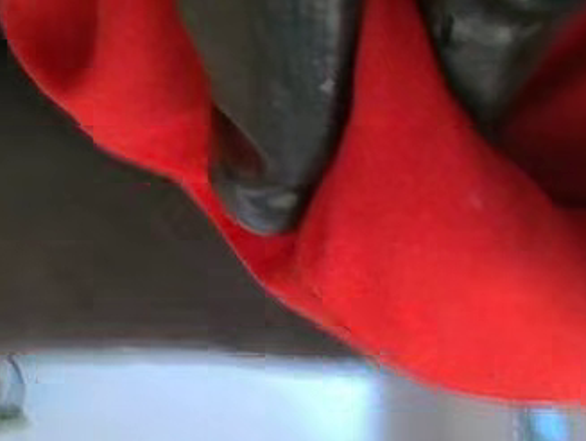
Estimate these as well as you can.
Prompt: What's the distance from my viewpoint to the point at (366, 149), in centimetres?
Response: ~6.4 centimetres

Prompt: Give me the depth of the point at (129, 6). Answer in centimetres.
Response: ~7.7 centimetres

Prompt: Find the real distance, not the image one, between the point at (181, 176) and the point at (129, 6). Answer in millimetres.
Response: ~34 millimetres

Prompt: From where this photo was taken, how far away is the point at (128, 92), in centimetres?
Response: ~8.8 centimetres

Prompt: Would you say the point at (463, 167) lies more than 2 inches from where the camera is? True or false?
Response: True

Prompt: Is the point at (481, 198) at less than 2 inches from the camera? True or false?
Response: False

